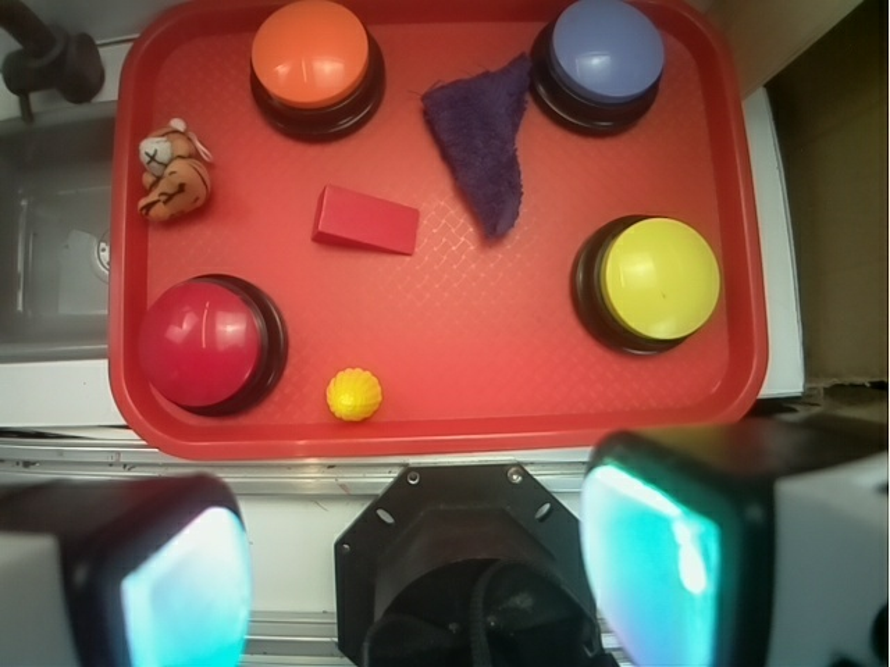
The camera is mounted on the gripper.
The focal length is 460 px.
(1) If you nudge a selection box from the small tiger toy at pixel (175, 170) to the yellow button at pixel (655, 281) on this image using arrow keys, do you press right or left?
Solution: Right
(2) Sweeping across the image from its right edge, which of the small tiger toy at pixel (175, 170) or the yellow button at pixel (655, 281) would the gripper draw level with first?
Solution: The yellow button
(3) After applying np.flipud to the image, which would appear lower, the small tiger toy at pixel (175, 170) or the blue button at pixel (605, 57)?
Solution: The blue button
(4) If the image were rotated 180 degrees, which side of the grey tap at pixel (49, 60) would the blue button at pixel (605, 57) be on, left or right?
Solution: Left
(5) Which way, left or right in the camera view, would the blue button at pixel (605, 57) need to slide to close the horizontal gap with the corn toy at pixel (355, 393)?
Solution: Left
(6) If you crop this photo from the top edge downward, is the corn toy at pixel (355, 393) the last of the two to be cut away, compared with the blue button at pixel (605, 57)?
Solution: Yes
